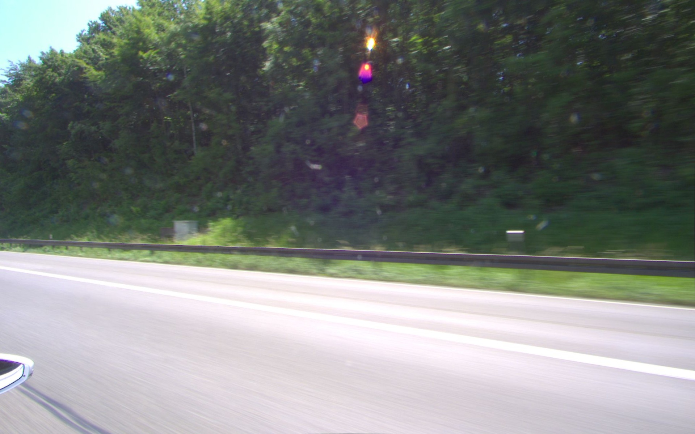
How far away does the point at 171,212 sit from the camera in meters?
26.3

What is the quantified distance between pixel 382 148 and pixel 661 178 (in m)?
12.0

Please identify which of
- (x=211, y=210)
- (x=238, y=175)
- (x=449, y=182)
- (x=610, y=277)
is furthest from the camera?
(x=238, y=175)

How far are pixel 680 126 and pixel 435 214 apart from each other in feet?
30.3

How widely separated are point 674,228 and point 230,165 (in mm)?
24395

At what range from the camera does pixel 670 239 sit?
363 inches

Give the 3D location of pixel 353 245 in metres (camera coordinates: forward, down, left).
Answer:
(13.85, 0.82, -0.20)

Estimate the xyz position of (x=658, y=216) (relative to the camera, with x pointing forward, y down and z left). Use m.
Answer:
(10.23, -0.21, -8.95)

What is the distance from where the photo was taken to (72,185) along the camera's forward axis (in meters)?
45.3

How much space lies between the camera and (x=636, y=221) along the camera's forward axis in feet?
33.4

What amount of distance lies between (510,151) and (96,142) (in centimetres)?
5192

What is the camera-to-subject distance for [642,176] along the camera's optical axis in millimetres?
12346

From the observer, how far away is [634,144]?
14783mm

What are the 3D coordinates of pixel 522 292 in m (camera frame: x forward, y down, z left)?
(7.86, 1.46, -3.86)

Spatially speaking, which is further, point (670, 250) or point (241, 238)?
point (241, 238)

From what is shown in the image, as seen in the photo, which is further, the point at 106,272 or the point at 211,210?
the point at 211,210

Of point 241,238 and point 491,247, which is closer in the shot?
point 491,247

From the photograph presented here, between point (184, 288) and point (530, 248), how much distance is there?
9791 mm

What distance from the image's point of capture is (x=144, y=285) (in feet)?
29.6

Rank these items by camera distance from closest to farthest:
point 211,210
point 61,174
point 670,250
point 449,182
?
1. point 670,250
2. point 449,182
3. point 211,210
4. point 61,174

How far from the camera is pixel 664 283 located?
7350 mm

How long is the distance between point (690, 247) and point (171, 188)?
32.2 meters

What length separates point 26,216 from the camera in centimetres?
3729
